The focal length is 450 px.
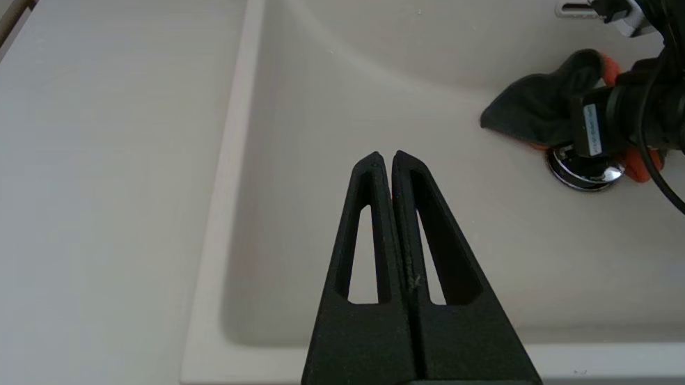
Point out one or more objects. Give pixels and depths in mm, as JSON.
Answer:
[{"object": "towel", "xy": [539, 106], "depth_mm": 423}, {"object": "chrome drain plug", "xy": [584, 172], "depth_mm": 419}]

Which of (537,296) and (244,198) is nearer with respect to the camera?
(244,198)

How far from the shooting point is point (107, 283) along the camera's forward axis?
0.320m

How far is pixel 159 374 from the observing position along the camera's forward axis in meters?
0.290

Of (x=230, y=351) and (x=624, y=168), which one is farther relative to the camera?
(x=624, y=168)

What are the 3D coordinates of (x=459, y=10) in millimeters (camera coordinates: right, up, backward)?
(111, 174, -427)

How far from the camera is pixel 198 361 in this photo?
0.213 metres

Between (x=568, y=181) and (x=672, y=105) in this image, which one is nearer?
(x=672, y=105)

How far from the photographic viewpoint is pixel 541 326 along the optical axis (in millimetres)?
350

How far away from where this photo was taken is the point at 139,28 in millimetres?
453

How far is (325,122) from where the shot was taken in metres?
0.420

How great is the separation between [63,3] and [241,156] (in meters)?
0.355

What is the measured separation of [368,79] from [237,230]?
26.4 cm

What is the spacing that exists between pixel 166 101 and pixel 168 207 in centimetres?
10.9

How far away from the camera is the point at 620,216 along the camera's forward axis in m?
0.406

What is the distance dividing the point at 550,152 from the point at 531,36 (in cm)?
11.7

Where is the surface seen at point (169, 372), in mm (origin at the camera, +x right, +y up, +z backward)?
(-110, -115, -290)

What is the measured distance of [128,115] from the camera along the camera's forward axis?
1.297ft
